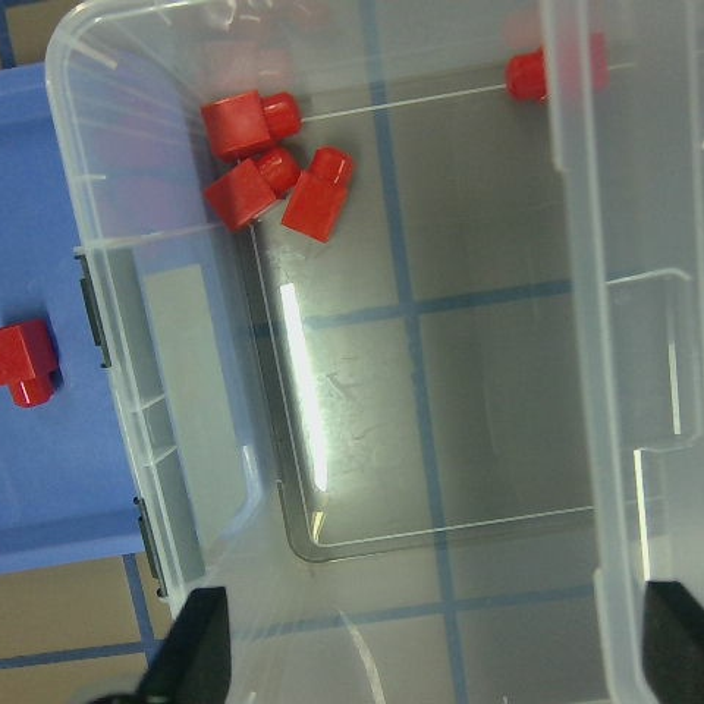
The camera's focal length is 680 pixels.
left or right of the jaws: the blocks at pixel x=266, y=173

Left.

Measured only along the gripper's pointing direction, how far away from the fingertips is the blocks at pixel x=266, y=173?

10.9 in.

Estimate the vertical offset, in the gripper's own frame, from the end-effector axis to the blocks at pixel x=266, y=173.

Up 5.5 in.

